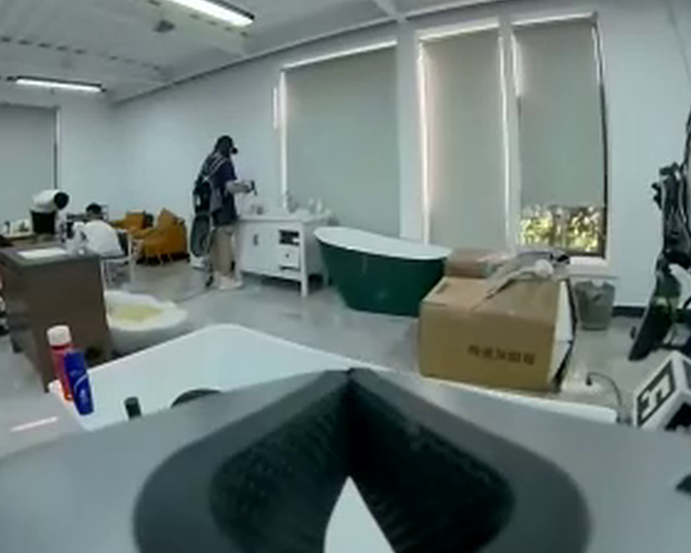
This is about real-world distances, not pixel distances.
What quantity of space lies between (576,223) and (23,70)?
6.43 meters

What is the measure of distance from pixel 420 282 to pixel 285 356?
5.663 feet

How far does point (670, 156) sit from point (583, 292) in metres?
1.33

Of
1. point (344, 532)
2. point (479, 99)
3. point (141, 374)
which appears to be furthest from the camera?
point (479, 99)

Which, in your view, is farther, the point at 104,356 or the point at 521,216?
the point at 521,216

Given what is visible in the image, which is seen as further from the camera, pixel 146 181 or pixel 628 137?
pixel 146 181

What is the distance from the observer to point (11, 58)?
290.6cm

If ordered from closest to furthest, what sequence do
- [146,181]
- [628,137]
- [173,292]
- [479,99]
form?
[628,137] < [479,99] < [173,292] < [146,181]

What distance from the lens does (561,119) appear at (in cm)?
275.1

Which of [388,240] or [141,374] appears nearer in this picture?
[141,374]

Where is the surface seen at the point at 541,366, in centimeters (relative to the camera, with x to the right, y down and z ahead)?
(102.1, 50.3, 186.0)

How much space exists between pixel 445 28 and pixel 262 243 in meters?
2.87

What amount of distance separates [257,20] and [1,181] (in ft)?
14.97

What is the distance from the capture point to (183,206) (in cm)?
517.6

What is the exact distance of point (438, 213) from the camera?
3547 mm

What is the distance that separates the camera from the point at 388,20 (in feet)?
10.20

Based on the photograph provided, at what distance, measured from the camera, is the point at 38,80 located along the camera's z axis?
11.021 feet

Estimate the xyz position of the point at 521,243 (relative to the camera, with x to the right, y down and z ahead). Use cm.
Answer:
(162.2, -26.3, 323.9)

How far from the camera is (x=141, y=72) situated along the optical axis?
166.80 inches

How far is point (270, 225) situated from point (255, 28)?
224.5cm

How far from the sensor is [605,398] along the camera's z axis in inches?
68.91

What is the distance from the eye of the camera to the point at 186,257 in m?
5.39

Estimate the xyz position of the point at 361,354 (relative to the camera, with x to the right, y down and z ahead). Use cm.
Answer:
(10.7, 52.7, 254.1)
